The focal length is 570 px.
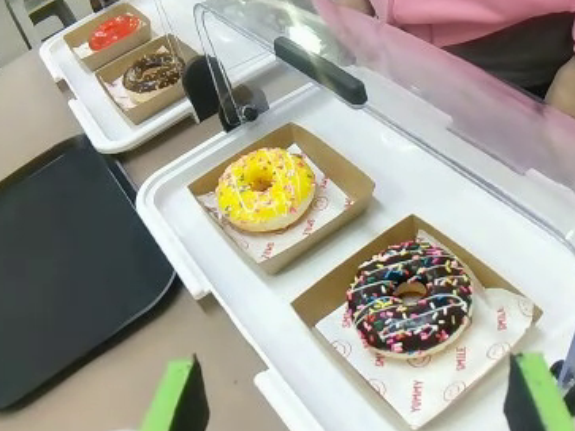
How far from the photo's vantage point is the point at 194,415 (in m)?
0.124

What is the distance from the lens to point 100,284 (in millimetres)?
547

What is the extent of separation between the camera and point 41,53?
90.9 cm

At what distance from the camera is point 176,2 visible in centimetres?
58.1

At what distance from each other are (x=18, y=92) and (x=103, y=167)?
0.349 meters

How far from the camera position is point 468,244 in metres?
0.462

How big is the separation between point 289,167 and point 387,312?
0.618 ft

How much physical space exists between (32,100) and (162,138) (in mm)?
321

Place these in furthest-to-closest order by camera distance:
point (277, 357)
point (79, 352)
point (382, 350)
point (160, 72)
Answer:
1. point (160, 72)
2. point (79, 352)
3. point (277, 357)
4. point (382, 350)

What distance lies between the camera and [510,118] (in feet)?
1.015

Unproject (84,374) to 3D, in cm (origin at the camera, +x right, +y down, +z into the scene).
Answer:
(-18.1, 14.1, 47.5)

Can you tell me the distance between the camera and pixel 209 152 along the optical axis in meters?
0.602

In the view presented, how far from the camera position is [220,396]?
1.414 ft

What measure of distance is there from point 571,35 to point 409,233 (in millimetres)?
317

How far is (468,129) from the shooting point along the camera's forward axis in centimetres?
31.1

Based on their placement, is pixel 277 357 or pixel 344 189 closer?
pixel 277 357

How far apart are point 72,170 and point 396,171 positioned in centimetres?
40.8

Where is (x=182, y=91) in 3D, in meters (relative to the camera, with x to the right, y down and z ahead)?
(-0.137, -0.159, 0.721)

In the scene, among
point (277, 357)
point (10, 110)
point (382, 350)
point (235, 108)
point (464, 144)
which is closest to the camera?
point (464, 144)

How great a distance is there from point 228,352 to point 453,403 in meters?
0.185

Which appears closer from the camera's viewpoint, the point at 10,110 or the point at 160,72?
the point at 160,72

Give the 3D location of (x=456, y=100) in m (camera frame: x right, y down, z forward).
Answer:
(0.102, -0.070, 0.332)

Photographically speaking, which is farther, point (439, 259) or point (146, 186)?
point (146, 186)
